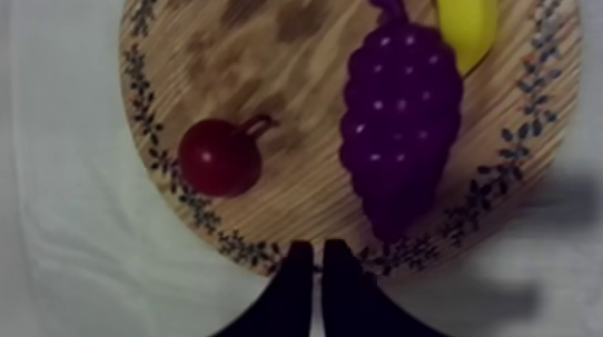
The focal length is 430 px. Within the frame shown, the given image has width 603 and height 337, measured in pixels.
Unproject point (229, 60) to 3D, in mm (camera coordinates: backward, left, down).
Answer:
(-297, 51, -77)

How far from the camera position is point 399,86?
19.8 cm

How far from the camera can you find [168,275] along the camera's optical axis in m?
0.355

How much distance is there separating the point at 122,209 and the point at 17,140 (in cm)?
19.9

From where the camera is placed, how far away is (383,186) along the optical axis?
0.718 feet

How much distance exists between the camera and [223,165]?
0.873 ft

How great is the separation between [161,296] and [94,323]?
0.130 m

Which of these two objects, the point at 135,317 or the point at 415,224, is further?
the point at 135,317

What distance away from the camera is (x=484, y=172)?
23.3cm

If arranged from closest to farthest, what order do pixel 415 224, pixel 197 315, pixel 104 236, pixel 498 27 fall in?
pixel 498 27 < pixel 415 224 < pixel 197 315 < pixel 104 236

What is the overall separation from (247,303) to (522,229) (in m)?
0.210

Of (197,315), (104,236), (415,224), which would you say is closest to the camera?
(415,224)

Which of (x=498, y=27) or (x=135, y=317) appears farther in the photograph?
(x=135, y=317)

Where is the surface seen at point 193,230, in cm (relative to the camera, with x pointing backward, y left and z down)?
(-32.2, 8.3, 4.8)

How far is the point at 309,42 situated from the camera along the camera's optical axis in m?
0.272

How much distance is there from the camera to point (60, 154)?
395 mm

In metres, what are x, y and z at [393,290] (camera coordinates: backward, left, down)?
(-0.277, -0.061, 0.082)

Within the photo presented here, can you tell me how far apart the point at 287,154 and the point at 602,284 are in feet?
0.754

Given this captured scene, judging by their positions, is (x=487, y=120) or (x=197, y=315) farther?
(x=197, y=315)

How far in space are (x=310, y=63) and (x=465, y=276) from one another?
170 mm

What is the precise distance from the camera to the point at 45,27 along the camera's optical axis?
384 millimetres

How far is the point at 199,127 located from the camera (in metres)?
0.269

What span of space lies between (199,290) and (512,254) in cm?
24.4
